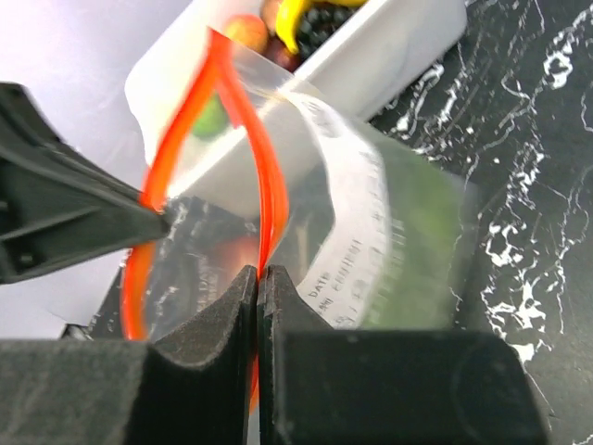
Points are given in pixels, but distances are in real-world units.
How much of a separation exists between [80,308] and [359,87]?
24.40 inches

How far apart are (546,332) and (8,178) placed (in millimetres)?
390

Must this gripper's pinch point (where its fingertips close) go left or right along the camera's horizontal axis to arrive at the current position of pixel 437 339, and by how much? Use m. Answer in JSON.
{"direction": "right", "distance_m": 0.026}

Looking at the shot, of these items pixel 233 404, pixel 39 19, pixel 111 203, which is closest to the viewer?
pixel 233 404

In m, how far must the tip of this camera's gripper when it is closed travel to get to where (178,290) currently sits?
0.47

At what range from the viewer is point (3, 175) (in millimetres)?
193

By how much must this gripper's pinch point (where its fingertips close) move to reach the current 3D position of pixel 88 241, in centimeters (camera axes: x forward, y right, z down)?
(5.6, -9.5, -0.9)

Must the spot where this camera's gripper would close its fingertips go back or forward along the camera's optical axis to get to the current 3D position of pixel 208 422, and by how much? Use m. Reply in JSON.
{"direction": "back", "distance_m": 0.091}

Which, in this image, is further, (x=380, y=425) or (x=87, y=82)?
(x=87, y=82)

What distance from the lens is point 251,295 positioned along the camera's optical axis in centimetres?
12.4

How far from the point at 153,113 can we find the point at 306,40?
23.9 centimetres

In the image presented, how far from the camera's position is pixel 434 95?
479mm

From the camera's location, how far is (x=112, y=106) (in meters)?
0.67

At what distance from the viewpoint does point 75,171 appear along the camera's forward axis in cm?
20.2

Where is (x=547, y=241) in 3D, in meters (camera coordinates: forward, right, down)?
(0.357, 0.219, 0.017)

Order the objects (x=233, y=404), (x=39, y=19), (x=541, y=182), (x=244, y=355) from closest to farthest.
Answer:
(x=233, y=404) < (x=244, y=355) < (x=541, y=182) < (x=39, y=19)

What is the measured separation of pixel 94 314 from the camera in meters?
0.71

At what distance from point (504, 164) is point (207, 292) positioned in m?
0.39

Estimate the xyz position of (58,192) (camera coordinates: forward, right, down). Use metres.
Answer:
(0.197, -0.120, -0.015)

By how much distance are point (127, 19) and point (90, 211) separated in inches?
23.32

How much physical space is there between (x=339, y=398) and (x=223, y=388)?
44 millimetres

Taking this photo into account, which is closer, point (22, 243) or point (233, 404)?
point (233, 404)

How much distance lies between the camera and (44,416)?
0.03 meters

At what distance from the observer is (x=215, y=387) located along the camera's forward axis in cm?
6.1

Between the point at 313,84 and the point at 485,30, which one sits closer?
the point at 313,84

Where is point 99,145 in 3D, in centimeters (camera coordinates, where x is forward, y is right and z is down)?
(67.4, -33.7, -13.2)

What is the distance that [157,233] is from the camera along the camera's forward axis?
202mm
